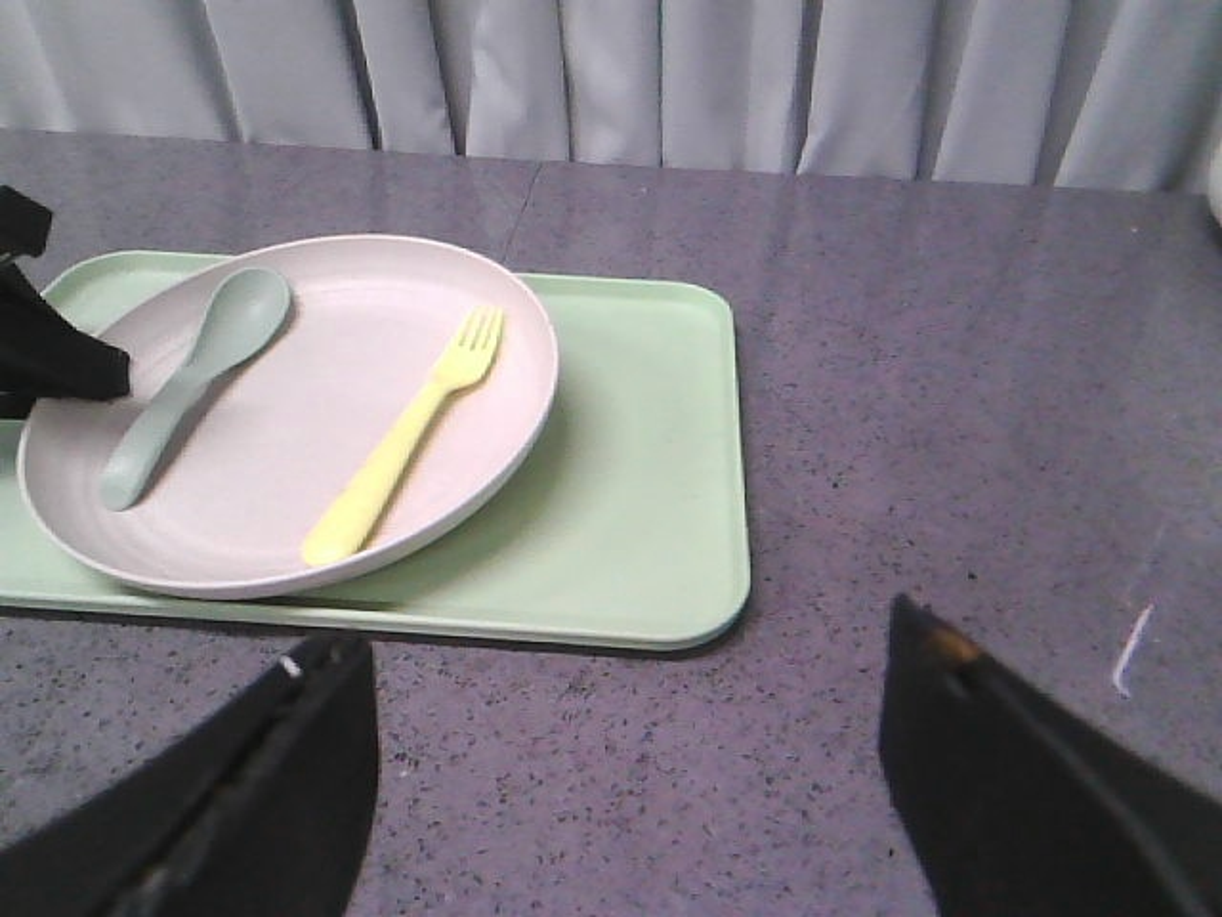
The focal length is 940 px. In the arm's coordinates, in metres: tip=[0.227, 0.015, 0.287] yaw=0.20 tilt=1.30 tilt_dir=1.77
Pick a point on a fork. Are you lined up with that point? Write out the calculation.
Fork: at (405, 438)
Where the gripper would land if lowered straight down: below the image
Error right in the image ≈ -0.097 m
Error up in the image ≈ 0.270 m
Image right, in the arm's axes = (cos(yaw), sin(yaw)) = (cos(0.20), sin(0.20)) = (0.980, 0.199)
Image up, in the arm's axes = (-sin(yaw), cos(yaw)) = (-0.199, 0.980)
Move = error right × image right + error up × image up = -0.097 × (0.980, 0.199) + 0.270 × (-0.199, 0.980) = (-0.149, 0.245) m
New position = tip + move = (0.227, 0.015) + (-0.149, 0.245) = (0.078, 0.260) m
Length of the move = √((-0.149)² + 0.245²) = 0.287 m
Lined up (within 0.02 m)? 0.287 ≥ 0.02, so no
